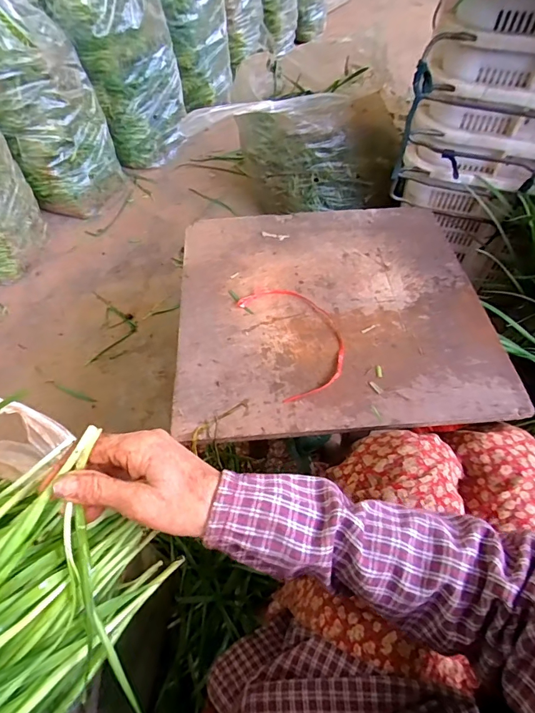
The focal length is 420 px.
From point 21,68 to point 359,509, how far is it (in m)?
1.240

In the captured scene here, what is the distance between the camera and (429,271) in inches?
25.24

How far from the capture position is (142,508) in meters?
0.268

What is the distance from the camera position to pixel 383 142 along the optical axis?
1080 mm

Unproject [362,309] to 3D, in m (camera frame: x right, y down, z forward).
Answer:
(0.136, -0.068, 0.598)

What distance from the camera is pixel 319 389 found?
1.711ft

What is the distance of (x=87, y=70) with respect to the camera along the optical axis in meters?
1.171

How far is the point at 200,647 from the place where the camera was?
0.621m

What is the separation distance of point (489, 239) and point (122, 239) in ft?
3.204

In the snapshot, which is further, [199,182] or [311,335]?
[199,182]

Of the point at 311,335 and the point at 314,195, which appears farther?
the point at 314,195

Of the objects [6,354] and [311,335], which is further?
[6,354]

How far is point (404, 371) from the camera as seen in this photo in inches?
21.12

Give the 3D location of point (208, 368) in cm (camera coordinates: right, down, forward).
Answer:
(-7.7, 1.6, 54.5)

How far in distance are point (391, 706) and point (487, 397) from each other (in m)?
0.331

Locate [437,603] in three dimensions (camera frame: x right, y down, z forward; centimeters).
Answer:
(11.6, 16.9, 28.5)

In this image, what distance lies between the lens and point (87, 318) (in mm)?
1063

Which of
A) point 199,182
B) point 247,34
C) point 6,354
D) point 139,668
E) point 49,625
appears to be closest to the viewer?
point 49,625

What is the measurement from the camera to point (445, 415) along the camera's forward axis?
0.496m

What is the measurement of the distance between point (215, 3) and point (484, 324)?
4.953 feet

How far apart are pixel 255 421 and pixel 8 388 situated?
0.729m

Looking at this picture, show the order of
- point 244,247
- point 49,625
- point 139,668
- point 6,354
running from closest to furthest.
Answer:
point 49,625 < point 139,668 < point 244,247 < point 6,354

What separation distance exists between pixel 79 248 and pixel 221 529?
3.820 feet
